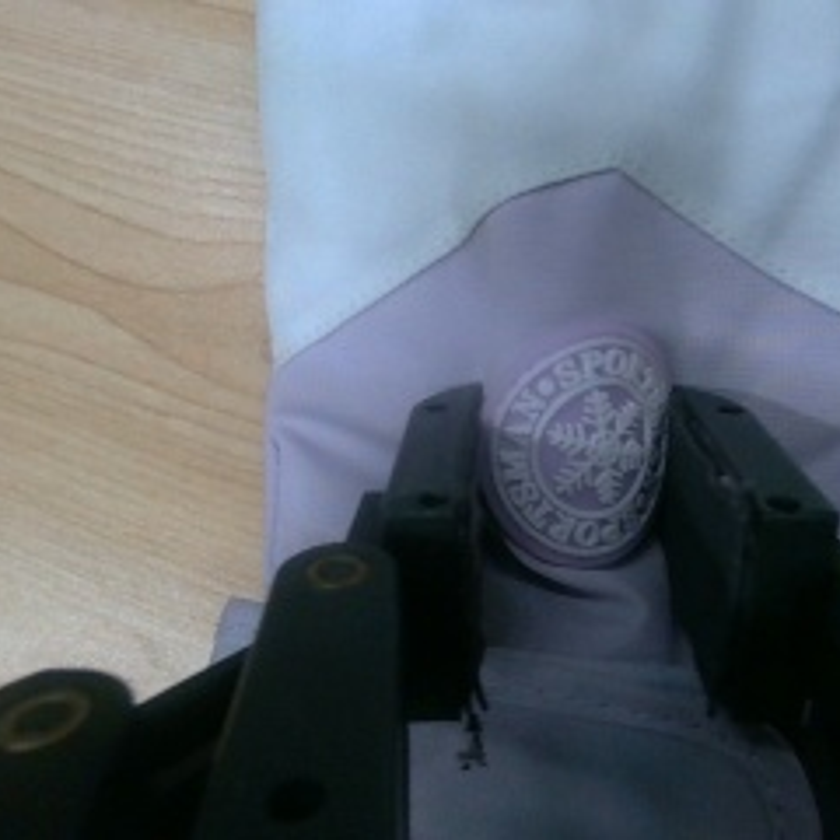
> What's the round white badge's width?
roughly 2 centimetres
> I want to know how far the round white badge is from the camera.
roughly 9 centimetres
